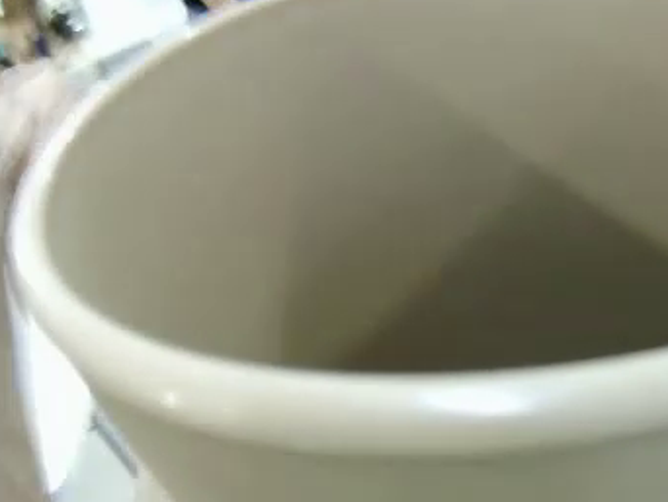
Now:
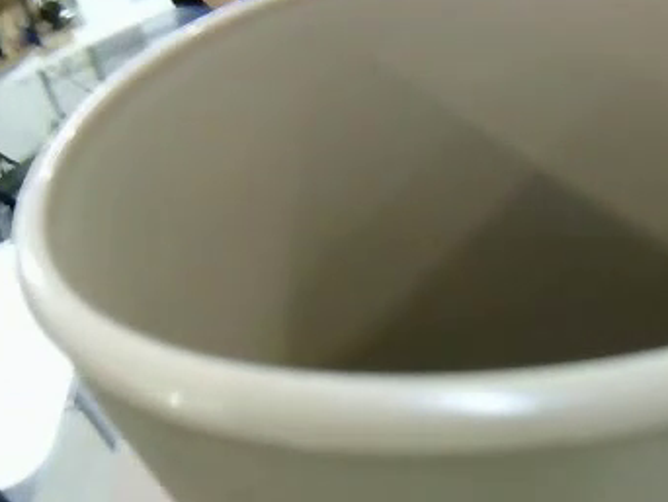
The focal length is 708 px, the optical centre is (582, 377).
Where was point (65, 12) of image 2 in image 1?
[74, 23]
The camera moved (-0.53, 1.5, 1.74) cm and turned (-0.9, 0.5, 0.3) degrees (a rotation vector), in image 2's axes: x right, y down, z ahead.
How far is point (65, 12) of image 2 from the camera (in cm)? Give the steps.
Match in image 1: (74, 23)
Lens distortion: too large to triangulate
Estimated depth ≈ 244.8 cm
